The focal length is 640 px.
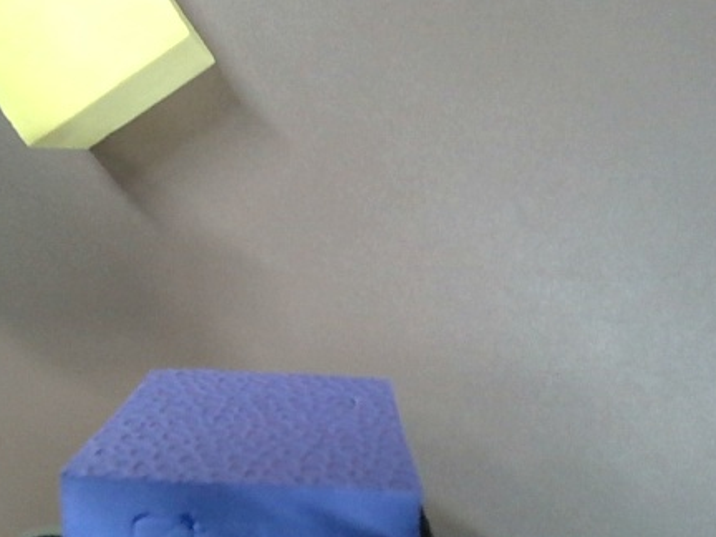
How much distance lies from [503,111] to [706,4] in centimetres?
8.9

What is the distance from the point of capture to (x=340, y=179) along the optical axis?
0.26m

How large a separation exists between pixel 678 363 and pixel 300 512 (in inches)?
9.56

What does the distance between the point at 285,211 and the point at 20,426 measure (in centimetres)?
14.9

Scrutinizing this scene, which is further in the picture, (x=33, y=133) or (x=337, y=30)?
(x=337, y=30)

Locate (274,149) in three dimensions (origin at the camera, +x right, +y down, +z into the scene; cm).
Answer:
(-3.4, -4.8, 25.7)

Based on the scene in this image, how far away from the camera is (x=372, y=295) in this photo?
0.27 metres

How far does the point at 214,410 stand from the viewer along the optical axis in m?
0.13

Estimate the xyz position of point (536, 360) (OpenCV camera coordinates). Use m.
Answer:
(0.076, 0.040, 0.285)

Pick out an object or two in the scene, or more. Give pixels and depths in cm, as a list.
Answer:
- yellow cube [60, 7]: 18.4 cm
- blue-violet cube [241, 512]: 10.0 cm

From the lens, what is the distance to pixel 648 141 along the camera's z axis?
10.70 inches

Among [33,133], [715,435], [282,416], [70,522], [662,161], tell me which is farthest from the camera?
[715,435]

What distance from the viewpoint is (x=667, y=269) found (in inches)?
11.15

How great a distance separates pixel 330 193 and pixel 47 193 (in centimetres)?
11.6

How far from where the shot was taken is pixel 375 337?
27.6 cm

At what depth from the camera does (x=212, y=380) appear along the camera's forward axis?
14.8cm

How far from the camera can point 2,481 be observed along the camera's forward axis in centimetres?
27.1

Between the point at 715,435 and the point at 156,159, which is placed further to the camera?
the point at 715,435
